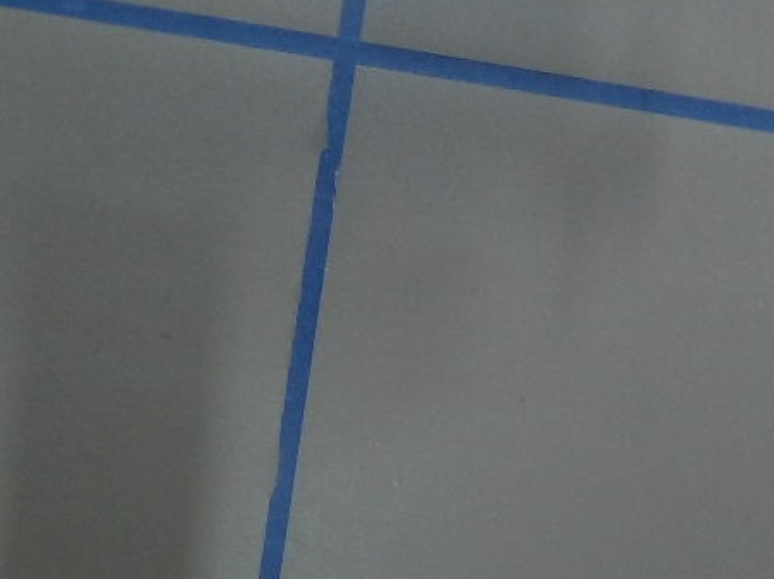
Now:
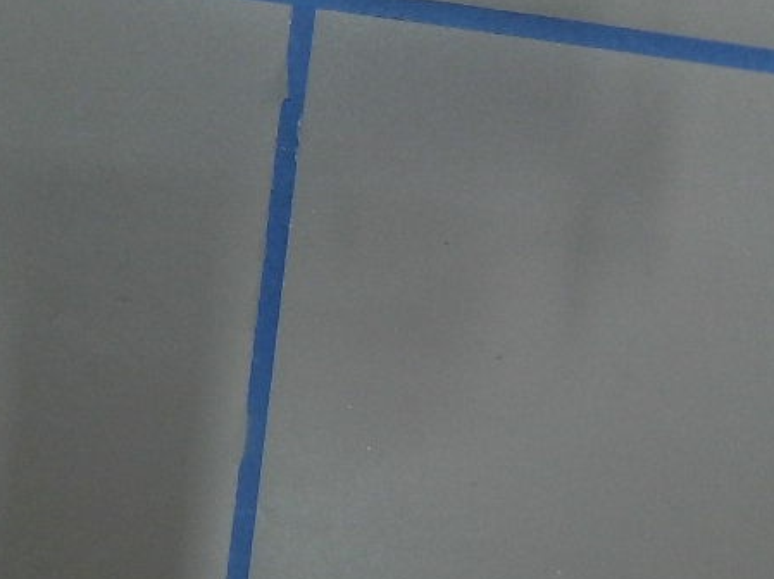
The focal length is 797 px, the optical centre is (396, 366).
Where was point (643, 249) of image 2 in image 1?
[661, 299]
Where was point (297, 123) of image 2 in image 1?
[334, 172]
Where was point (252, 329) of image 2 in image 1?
[286, 368]
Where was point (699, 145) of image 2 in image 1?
[716, 202]
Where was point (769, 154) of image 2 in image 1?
out of view
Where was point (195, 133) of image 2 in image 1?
[237, 180]
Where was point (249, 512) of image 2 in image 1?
[278, 542]
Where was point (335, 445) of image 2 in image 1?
[362, 480]
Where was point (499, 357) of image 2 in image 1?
[521, 399]
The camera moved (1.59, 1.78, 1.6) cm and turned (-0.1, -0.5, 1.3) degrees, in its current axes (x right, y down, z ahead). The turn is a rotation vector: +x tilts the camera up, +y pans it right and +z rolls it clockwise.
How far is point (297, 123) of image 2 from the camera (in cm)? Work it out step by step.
Match in image 1: (334, 172)
Lens distortion: small
With the camera's turn undone = (334, 172) rotated by (0.1, 0.5, -1.3) degrees = (337, 172)
Parallax in y = 172 - 123 = 49 px
Pixels from centre = 172 - 366 = -194 px
Depth = (focal length * move down - pixels from centre * move ahead) / parallax = (797 * 1.78 - (-194) * 1.6) / 49 = (1418.66 - (-310.4)) / 49 = 1729.06 / 49 = 35.3 cm
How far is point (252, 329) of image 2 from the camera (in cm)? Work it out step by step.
Match in image 1: (286, 368)
Lens distortion: small
With the camera's turn undone = (286, 368) rotated by (0.1, 0.5, -1.3) degrees = (293, 369)
Parallax in x = 293 - 252 = 41 px
Pixels from centre = 293 - 396 = -103 px
Depth = (focal length * move right - pixels from centre * move ahead) / parallax = (797 * 1.59 - (-103) * 1.6) / 41 = (1267.23 - (-164.8)) / 41 = 1432.03 / 41 = 34.9 cm
